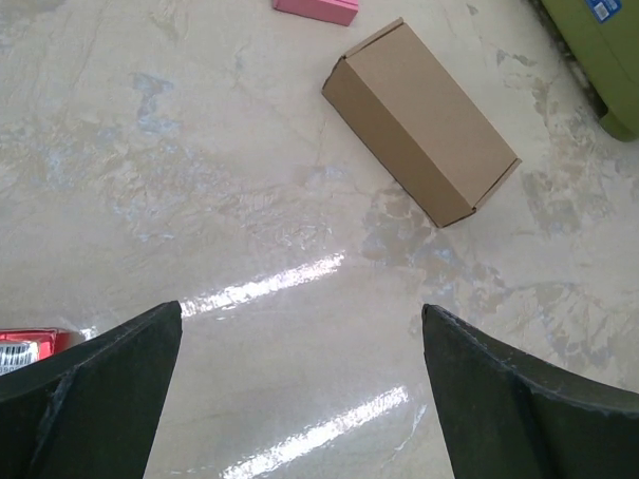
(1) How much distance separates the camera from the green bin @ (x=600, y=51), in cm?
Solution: 51.1 cm
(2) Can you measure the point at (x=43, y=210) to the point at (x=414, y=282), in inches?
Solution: 11.9 in
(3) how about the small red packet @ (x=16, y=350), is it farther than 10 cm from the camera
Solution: Yes
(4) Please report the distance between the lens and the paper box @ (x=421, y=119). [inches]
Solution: 14.5 in
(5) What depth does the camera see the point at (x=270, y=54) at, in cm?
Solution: 39.5 cm
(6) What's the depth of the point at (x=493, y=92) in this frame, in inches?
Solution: 19.4 in
